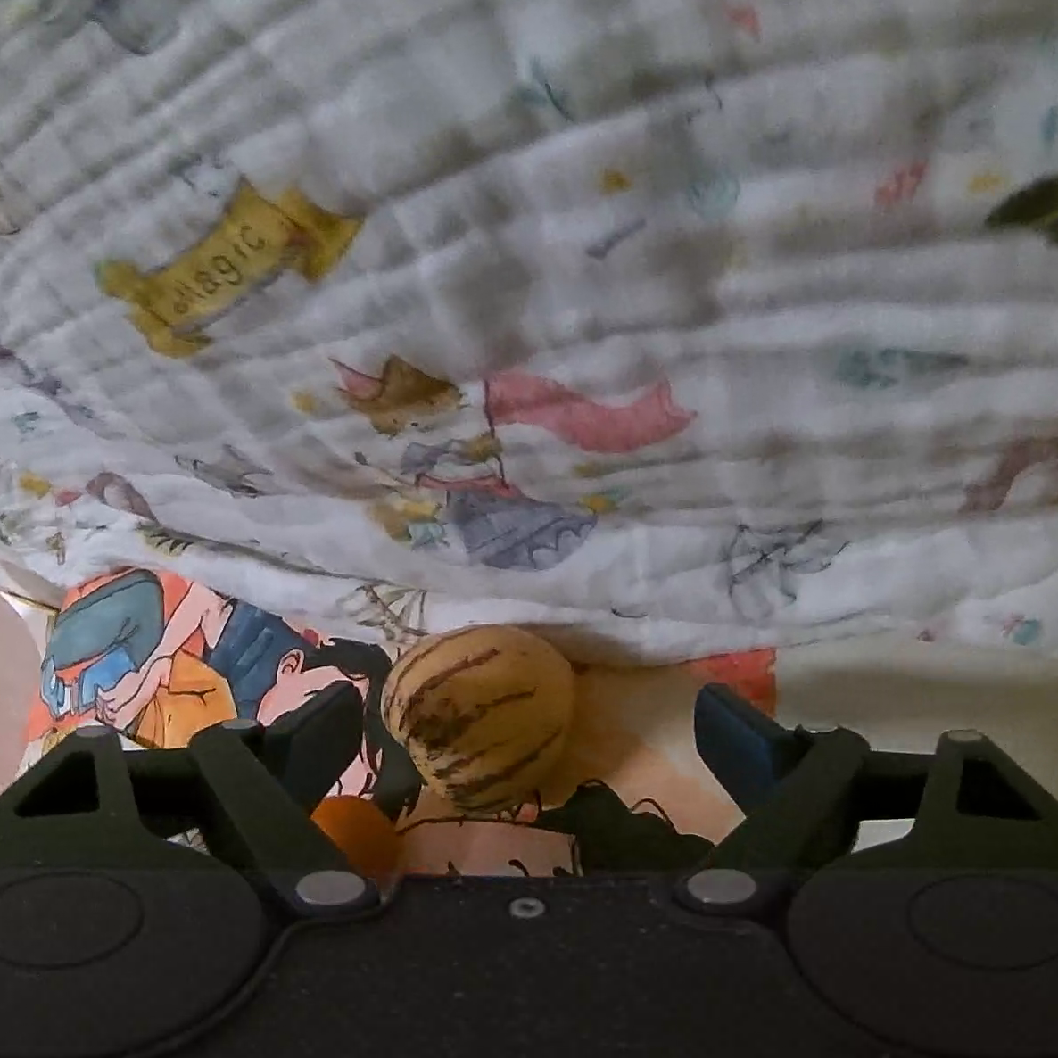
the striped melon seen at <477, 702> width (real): 5.1 cm
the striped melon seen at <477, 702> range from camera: 16.6 cm
